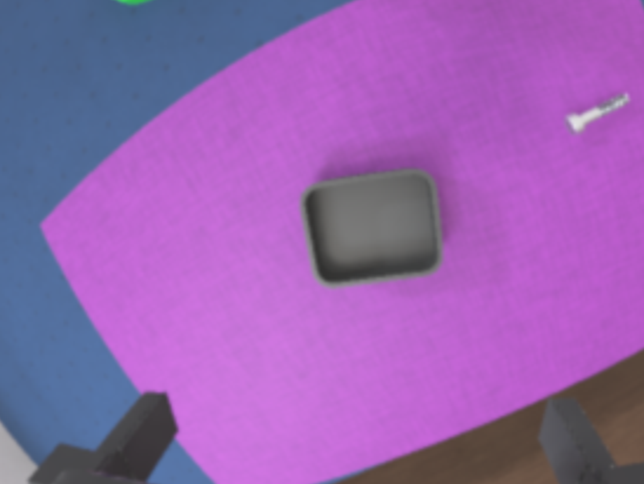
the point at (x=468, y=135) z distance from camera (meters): 0.299
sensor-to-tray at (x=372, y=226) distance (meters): 0.324
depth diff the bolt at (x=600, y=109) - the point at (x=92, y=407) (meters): -0.160
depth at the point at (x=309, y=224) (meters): 0.306
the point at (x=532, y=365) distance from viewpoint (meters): 0.332
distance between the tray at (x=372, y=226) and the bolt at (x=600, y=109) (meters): 0.219
